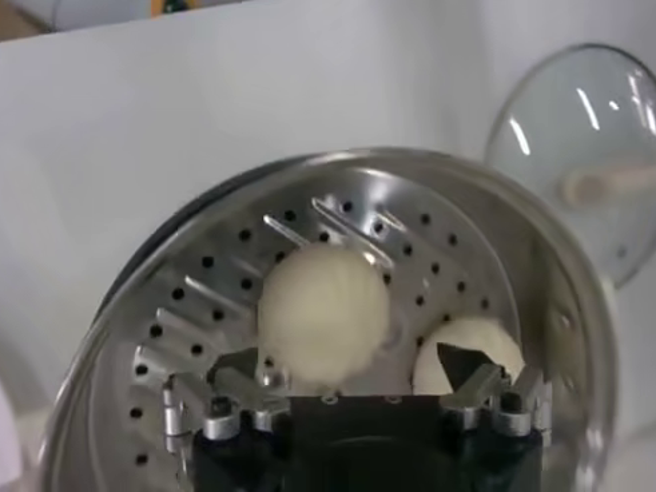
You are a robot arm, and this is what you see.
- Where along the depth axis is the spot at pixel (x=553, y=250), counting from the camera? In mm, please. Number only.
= 242
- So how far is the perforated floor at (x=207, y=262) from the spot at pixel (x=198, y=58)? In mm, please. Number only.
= 210
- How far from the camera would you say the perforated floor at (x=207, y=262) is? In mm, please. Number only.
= 243
